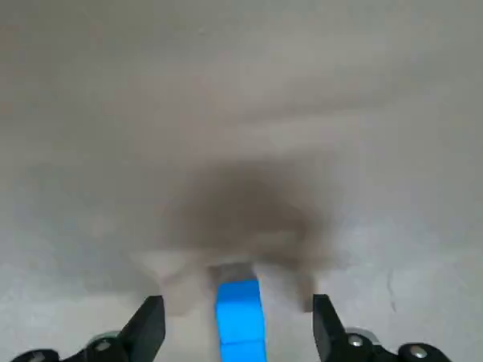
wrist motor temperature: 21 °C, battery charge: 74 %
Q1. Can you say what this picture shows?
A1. A bright blue block sits between two black gripper fingers, above a plain pale grey surface.

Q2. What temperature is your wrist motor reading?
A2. My wrist motor reads 21 °C.

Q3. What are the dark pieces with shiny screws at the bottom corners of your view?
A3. They are the fingers of my gripper.

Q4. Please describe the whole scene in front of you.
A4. I'm looking at a plain, pale grey surface with soft, blurry shadows across it. My two black gripper fingers come in from the bottom corners, with a bright blue block between them. The rest of the surface looks empty.

